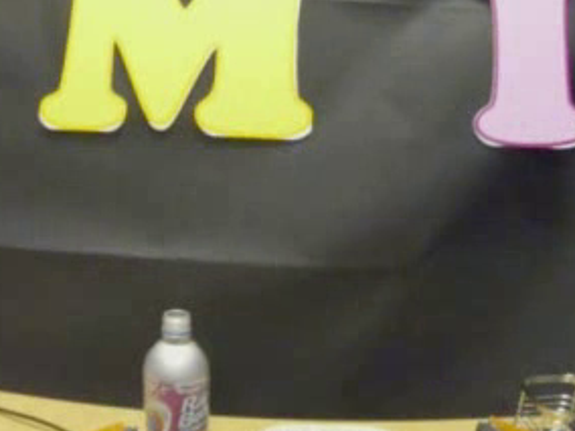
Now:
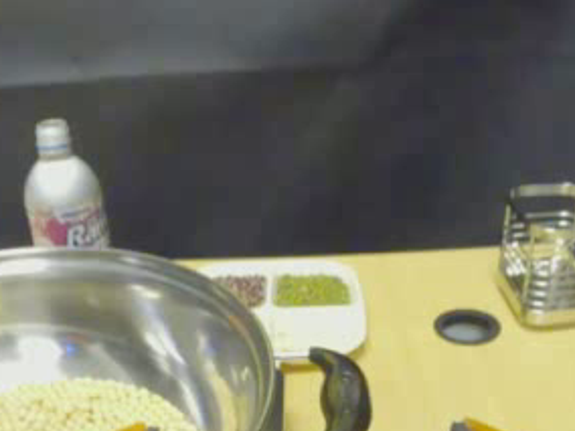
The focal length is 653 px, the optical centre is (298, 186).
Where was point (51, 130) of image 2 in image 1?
[176, 319]
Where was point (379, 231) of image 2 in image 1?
[408, 403]
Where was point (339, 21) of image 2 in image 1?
[389, 224]
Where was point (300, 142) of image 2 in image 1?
[344, 323]
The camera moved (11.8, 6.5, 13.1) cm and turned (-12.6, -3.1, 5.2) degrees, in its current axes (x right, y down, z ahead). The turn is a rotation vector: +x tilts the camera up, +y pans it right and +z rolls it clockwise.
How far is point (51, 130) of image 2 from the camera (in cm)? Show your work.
In image 1: (176, 319)
Lens distortion: too large to triangulate
Depth by eye ≈ 47.8 cm
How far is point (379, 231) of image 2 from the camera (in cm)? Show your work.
In image 1: (408, 403)
Lens distortion: too large to triangulate
Depth by eye ≈ 78.8 cm
